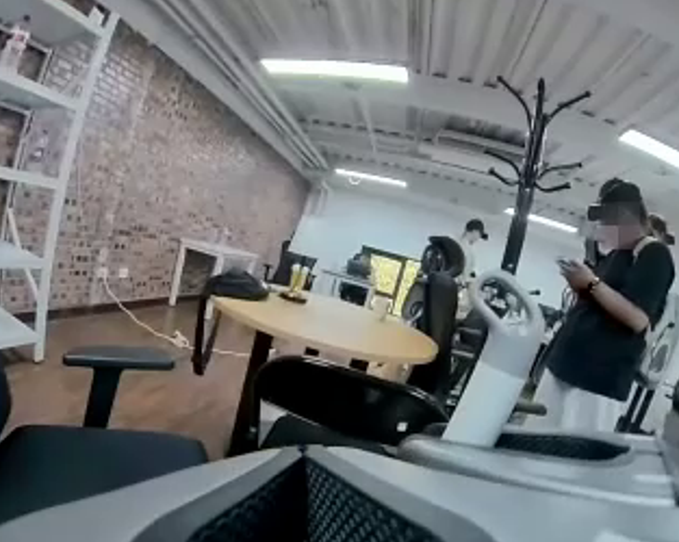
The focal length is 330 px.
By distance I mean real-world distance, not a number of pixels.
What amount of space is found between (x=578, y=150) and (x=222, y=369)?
14.661 ft

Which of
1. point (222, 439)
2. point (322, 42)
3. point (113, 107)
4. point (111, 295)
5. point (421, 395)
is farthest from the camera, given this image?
point (322, 42)

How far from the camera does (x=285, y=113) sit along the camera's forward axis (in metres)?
3.839

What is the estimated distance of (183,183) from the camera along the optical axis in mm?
3071

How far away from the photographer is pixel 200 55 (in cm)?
274.4

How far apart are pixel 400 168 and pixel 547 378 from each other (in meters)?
4.706

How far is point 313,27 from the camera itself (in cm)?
267.1

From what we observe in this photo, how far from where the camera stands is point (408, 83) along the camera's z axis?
3091 mm

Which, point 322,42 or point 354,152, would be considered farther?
point 354,152

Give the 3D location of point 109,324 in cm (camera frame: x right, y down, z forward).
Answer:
(-183.4, 41.2, 221.7)

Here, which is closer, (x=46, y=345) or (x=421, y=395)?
(x=421, y=395)

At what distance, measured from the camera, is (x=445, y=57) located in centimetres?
273.3

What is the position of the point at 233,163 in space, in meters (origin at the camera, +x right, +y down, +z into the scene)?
(-1.315, -1.378, 3.909)

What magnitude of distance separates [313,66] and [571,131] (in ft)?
8.125

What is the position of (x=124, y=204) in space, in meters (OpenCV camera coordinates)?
(-1.787, -0.588, 2.389)

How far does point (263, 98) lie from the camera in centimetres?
348.8

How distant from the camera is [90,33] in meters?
1.218

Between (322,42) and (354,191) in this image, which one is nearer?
(322,42)

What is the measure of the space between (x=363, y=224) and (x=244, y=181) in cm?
225.1

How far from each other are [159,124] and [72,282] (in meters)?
1.571

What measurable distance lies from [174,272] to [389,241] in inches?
140.97

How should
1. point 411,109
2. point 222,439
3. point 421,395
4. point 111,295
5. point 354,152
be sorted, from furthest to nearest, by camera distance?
point 354,152 → point 411,109 → point 111,295 → point 222,439 → point 421,395

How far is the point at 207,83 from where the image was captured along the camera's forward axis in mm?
2966
